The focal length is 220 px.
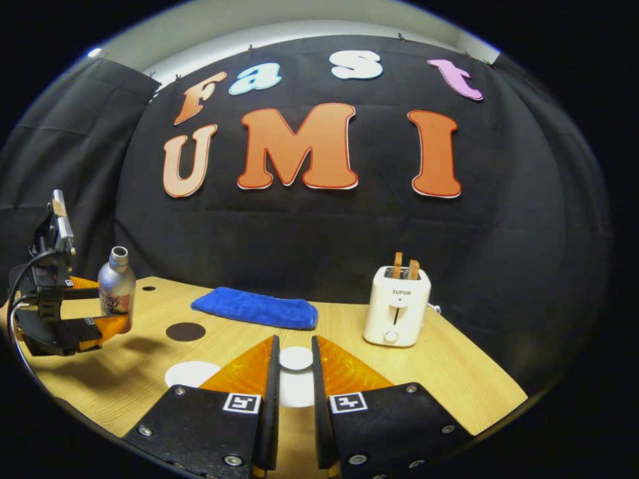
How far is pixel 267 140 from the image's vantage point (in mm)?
567

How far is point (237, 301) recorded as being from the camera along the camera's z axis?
0.540 metres

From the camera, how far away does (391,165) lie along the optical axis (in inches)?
19.51

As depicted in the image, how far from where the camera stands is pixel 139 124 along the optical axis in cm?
74.7

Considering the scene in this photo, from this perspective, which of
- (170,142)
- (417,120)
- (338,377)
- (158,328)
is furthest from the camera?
(170,142)

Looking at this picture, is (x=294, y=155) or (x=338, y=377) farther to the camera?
(x=294, y=155)

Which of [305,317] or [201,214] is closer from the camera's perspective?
[305,317]

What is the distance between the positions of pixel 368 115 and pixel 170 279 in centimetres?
95.5

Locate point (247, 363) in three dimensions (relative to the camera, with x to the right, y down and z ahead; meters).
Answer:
(-0.039, 0.081, 0.097)

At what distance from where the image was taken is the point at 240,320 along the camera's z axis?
0.467 metres

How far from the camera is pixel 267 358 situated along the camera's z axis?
106 mm

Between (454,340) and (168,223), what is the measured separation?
99.4cm

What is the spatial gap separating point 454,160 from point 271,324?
2.187ft

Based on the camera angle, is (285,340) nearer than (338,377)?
No

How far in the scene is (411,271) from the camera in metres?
0.403

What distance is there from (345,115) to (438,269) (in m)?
0.549

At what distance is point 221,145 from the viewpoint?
1.987ft

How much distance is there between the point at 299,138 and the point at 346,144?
0.452 feet

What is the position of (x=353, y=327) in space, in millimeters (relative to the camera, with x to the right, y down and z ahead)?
(87, 236, 462)

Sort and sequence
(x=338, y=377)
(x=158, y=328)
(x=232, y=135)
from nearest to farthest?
(x=338, y=377), (x=158, y=328), (x=232, y=135)

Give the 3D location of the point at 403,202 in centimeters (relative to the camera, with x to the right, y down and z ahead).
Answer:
(21.6, -10.6, 50.5)

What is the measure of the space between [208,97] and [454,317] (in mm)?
1325

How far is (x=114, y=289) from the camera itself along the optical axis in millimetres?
173
